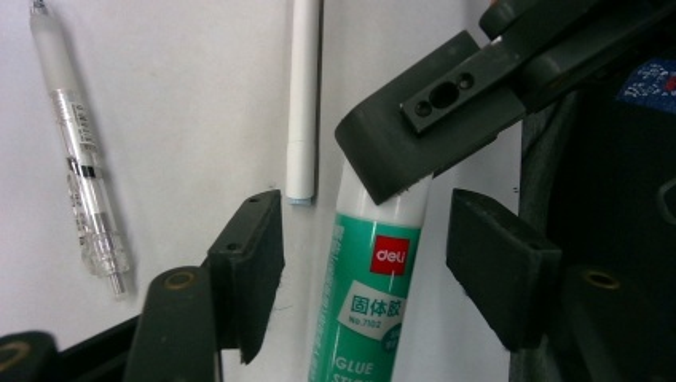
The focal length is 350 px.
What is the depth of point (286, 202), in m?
0.163
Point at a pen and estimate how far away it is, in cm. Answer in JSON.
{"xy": [104, 257], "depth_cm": 15.0}
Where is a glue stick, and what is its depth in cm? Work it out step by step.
Location: (377, 229)
Opposite edges: (326, 271), (408, 285)
Size in the image = sqrt((408 - 326)^2 + (285 - 271)^2) = 83 px
True size ≈ 2.2 cm
Distance = focal length * true size / size in the image = 350 * 2.2 / 83 = 9.3 cm
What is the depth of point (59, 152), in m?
0.160
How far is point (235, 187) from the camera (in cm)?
16.3
